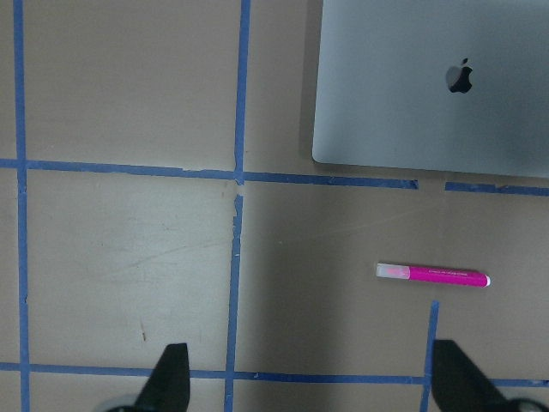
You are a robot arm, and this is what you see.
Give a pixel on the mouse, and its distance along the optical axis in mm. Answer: not in the image
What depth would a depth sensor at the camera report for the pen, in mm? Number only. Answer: 464
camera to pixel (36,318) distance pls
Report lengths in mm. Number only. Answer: 463
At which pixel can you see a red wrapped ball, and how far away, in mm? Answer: not found
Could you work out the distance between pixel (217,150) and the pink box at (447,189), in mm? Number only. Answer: not in frame
